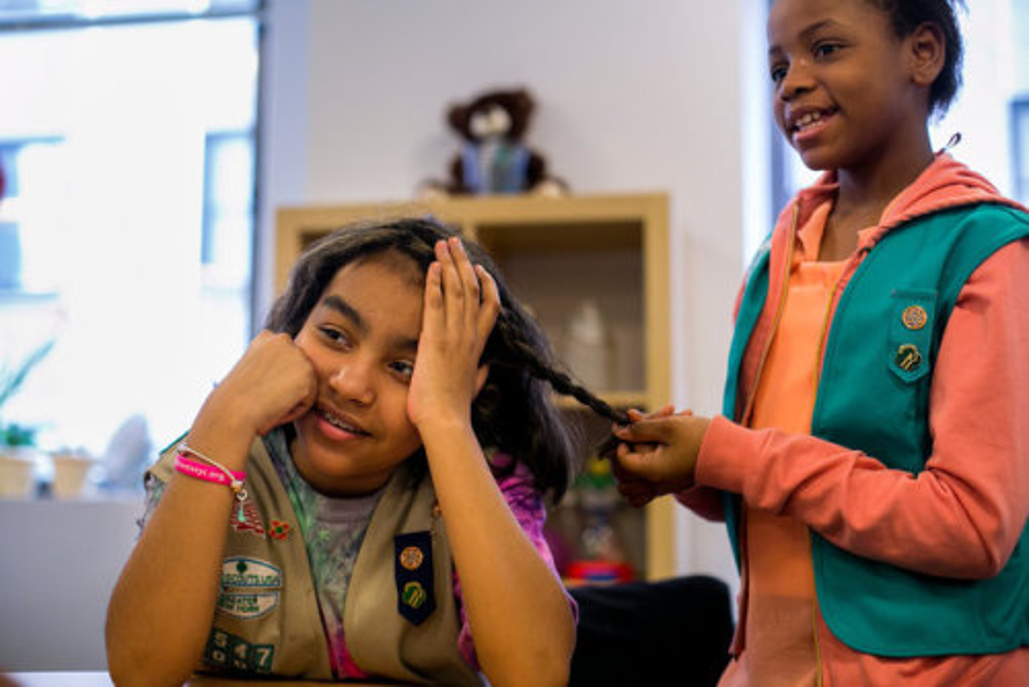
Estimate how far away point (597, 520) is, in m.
3.03
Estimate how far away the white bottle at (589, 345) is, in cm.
305.7
